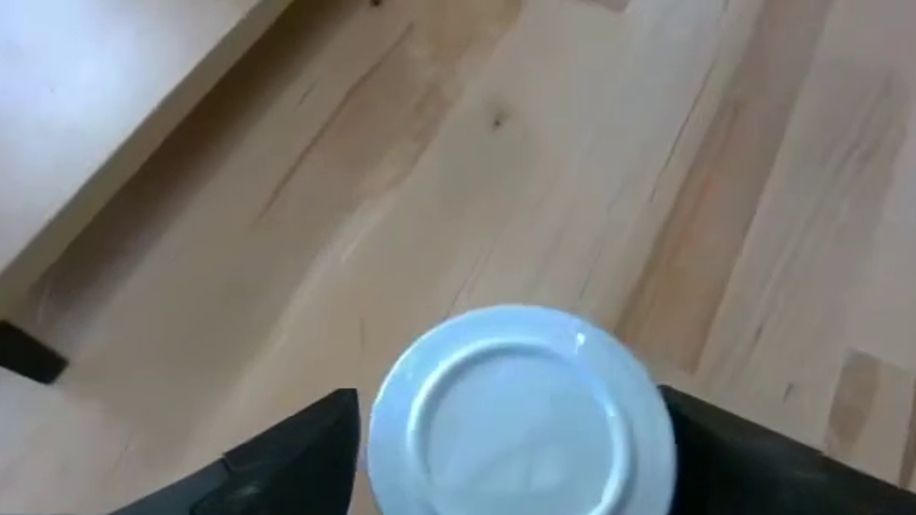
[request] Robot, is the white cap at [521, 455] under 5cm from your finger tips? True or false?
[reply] True.
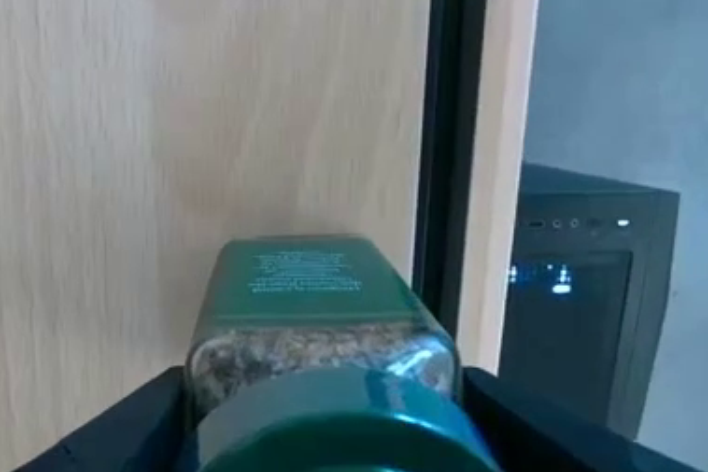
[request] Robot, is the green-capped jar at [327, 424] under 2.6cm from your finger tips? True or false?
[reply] False.
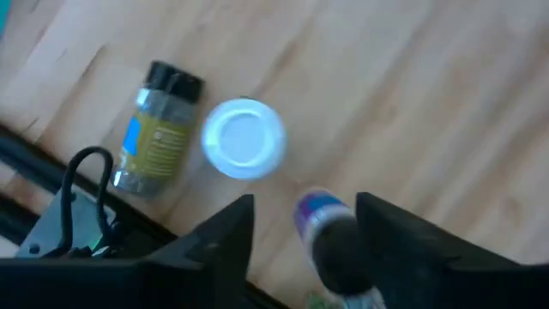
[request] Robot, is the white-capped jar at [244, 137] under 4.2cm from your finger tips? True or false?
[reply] False.
